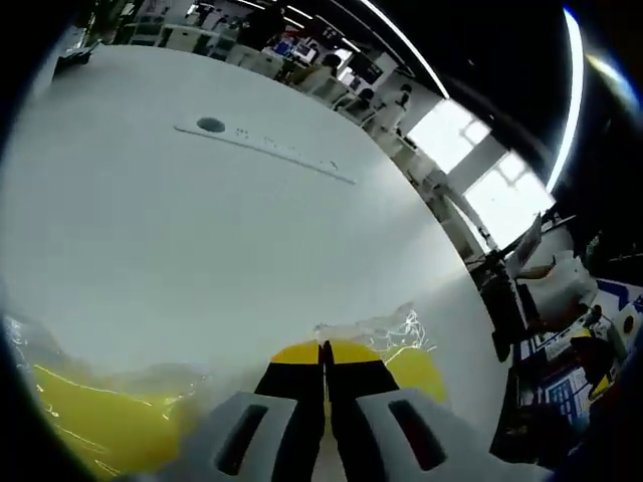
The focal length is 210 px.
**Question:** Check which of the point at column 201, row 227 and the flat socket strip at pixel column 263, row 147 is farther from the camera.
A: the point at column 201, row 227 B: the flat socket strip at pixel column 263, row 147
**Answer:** B: the flat socket strip at pixel column 263, row 147

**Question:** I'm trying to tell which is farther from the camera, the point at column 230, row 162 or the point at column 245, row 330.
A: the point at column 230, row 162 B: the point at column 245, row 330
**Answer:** A: the point at column 230, row 162

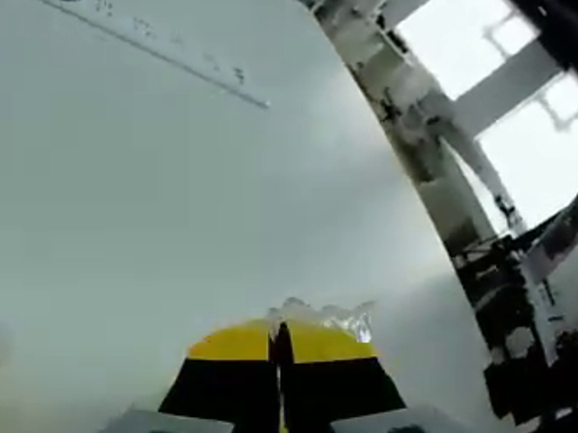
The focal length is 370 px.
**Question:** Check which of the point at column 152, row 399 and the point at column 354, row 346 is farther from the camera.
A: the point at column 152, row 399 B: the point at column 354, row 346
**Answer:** A: the point at column 152, row 399

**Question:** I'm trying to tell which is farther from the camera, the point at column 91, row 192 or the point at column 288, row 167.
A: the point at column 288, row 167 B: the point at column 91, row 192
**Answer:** A: the point at column 288, row 167

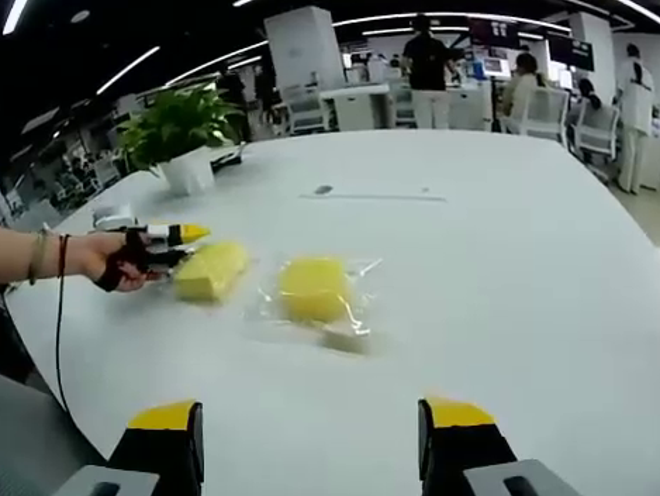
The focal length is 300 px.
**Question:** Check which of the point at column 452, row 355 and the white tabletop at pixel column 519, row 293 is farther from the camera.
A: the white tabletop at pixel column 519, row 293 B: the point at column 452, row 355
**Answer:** A: the white tabletop at pixel column 519, row 293

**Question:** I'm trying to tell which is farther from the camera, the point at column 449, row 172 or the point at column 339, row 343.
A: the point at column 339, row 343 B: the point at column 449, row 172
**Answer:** B: the point at column 449, row 172

